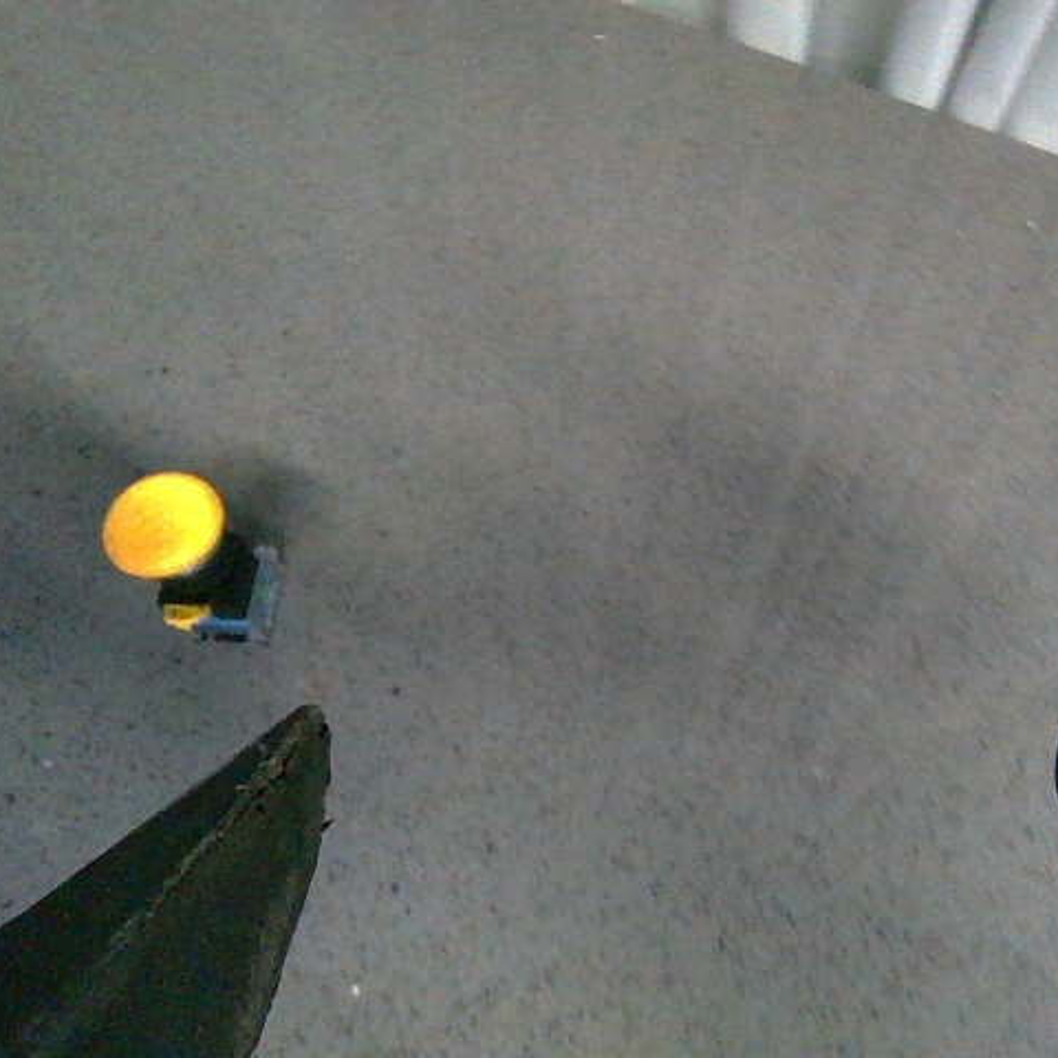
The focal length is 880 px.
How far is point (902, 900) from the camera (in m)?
0.306
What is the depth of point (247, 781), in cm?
8.2
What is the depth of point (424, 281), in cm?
44.2
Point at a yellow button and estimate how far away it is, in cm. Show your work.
Location: (164, 527)
Endpoints: (104, 525), (223, 525)
Size in the image = 223 - 104 = 119 px
Real size ≈ 3.9 cm
Distance from the camera = focal length × real size / size in the image = 880 × 3.9 / 119 = 28.8 cm
